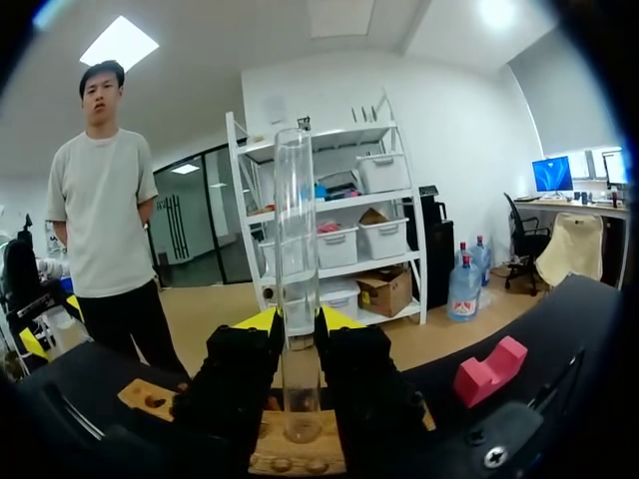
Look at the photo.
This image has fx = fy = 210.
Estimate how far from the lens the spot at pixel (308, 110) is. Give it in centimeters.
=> 167.2 centimeters
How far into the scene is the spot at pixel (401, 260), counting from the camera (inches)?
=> 49.9 inches
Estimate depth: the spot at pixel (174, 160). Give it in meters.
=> 3.092 meters
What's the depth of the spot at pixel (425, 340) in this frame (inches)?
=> 43.8 inches
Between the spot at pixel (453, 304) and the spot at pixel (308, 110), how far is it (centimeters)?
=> 200.2 centimeters
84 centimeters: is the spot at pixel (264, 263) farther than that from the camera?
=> Yes
